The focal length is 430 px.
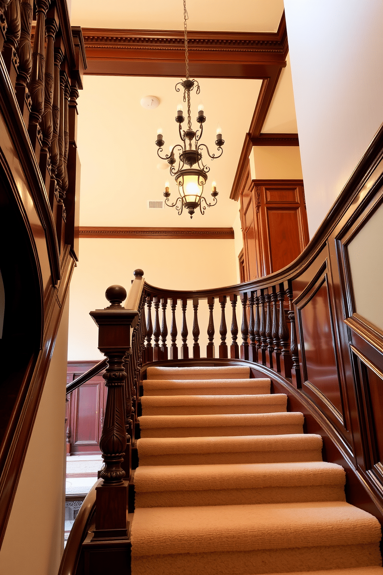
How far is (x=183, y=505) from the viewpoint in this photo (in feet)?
6.93

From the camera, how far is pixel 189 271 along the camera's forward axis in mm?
8844

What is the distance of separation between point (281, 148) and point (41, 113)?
201 inches

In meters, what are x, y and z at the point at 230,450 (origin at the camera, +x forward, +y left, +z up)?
(2.45, -0.22, -0.93)

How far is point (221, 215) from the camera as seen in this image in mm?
8484

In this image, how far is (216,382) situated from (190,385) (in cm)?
22

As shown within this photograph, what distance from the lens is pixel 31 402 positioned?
132 centimetres

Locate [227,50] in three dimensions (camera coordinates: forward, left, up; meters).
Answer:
(4.39, -0.37, 2.43)

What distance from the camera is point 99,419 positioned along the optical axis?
7.50 metres

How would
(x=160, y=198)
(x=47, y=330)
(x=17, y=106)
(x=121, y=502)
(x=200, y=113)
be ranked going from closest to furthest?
1. (x=17, y=106)
2. (x=47, y=330)
3. (x=121, y=502)
4. (x=200, y=113)
5. (x=160, y=198)

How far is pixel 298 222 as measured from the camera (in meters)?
5.85

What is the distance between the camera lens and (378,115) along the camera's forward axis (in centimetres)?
201

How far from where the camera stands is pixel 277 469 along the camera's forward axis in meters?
2.22

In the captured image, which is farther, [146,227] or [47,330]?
[146,227]

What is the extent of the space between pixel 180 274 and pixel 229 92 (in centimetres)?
431

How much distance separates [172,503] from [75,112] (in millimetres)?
1973

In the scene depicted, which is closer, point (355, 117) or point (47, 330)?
point (47, 330)

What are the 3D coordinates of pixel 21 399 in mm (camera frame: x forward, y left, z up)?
(1270, 504, -331)

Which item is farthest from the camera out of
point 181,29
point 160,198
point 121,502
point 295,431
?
point 160,198

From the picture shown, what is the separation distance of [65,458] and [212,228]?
24.2ft

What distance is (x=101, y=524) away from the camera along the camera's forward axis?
68.9 inches

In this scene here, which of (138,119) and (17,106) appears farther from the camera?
(138,119)

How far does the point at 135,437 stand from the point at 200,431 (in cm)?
41
